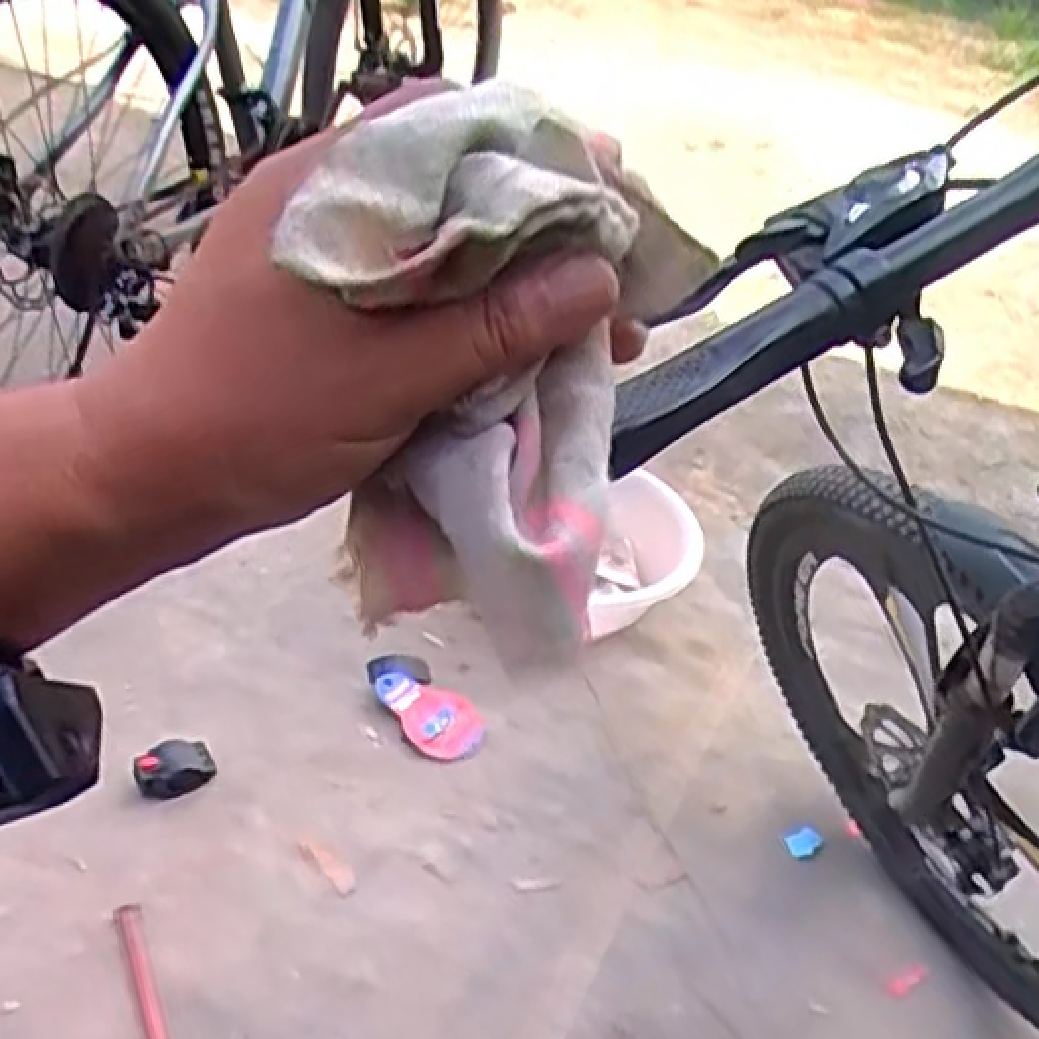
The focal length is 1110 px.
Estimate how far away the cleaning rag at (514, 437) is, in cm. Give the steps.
Endpoints: (291, 199), (578, 650)
Physical size: about 13.1 cm
Size in the image = sqrt((578 - 291)^2 + (650 - 199)^2) = 535 px
Depth = focal length * physical size / size in the image = 1110 * 13.1 / 535 = 27.2 cm
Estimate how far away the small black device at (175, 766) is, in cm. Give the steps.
Endpoints: (132, 769), (217, 769)
Physical size: about 8.2 cm
Size in the image = 217 - 132 = 85 px
Depth = focal length * physical size / size in the image = 1110 * 8.2 / 85 = 107.1 cm
